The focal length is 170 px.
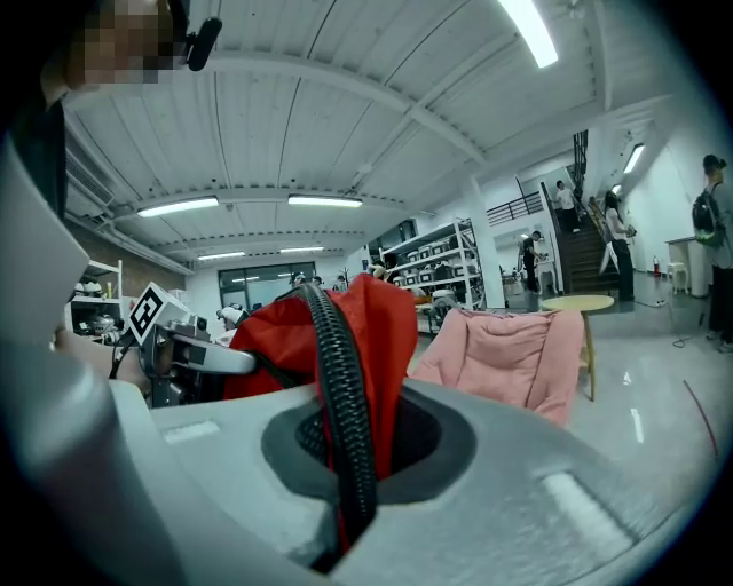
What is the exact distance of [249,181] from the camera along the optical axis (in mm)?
2013

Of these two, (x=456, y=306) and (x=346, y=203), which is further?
(x=346, y=203)

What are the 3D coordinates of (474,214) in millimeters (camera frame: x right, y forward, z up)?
(1729, 2496, 1244)

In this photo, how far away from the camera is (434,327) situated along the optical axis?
2271mm

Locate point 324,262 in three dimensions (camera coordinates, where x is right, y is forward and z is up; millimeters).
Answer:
(-1423, 5293, 844)

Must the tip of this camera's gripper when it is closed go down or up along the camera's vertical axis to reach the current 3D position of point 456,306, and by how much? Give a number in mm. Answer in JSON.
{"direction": "down", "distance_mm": 185}

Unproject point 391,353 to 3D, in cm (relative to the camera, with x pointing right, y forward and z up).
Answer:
(1.1, 9.0, -3.4)

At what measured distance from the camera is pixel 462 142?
67.66 inches

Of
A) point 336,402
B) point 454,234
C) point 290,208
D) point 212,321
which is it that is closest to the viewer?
point 336,402

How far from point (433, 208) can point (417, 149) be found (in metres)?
2.622

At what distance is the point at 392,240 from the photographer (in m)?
4.832

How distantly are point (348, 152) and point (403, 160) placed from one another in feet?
2.866

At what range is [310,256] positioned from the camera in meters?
5.229

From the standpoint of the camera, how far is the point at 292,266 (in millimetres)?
4991

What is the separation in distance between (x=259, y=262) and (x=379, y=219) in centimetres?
361.5

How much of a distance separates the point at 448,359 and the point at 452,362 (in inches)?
1.00

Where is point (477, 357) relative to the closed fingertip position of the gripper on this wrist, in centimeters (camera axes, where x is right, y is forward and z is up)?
(51.0, 60.8, -26.9)

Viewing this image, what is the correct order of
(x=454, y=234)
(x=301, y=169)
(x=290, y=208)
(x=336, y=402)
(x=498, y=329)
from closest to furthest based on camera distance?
(x=336, y=402), (x=498, y=329), (x=301, y=169), (x=454, y=234), (x=290, y=208)

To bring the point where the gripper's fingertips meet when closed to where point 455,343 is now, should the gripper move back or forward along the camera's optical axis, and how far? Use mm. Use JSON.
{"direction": "forward", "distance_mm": 694}

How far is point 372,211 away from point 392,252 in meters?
1.111

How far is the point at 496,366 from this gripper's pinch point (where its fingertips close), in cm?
80.7

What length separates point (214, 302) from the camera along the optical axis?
394.0 cm

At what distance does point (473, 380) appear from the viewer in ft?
2.208

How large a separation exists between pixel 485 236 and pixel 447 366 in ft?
8.361

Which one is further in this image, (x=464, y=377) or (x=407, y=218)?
(x=407, y=218)

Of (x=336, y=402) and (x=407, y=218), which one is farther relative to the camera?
(x=407, y=218)

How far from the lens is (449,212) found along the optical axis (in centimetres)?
424.0
